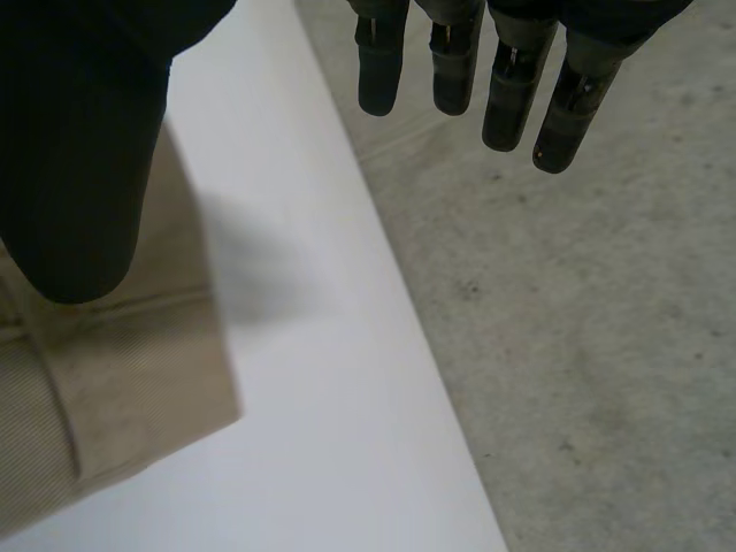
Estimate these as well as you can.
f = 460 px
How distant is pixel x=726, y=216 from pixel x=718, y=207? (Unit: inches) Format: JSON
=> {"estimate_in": 0.5}
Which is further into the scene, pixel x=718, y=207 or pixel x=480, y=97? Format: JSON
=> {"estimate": "pixel x=480, y=97"}
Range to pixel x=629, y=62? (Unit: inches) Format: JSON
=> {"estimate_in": 19.3}
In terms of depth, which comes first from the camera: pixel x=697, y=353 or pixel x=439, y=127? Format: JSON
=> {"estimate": "pixel x=697, y=353"}
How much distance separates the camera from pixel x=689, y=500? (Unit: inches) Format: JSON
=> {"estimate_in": 19.8}
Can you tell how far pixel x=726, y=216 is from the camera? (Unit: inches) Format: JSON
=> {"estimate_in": 18.3}
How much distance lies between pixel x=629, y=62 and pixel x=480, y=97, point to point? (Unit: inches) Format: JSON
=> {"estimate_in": 6.4}
